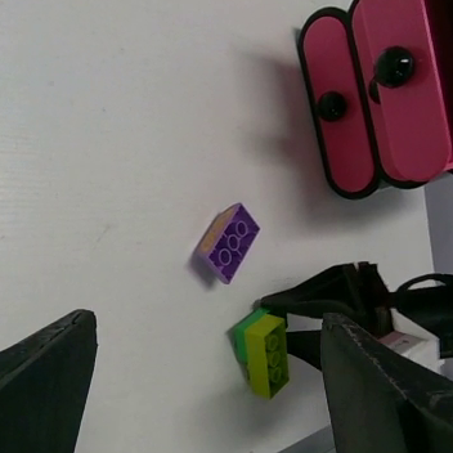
Query: In gripper-forward terms, how far away is the purple lego located at (229, 236) from the tips? Roughly is fine. Spell it out.
Result: nineteen centimetres
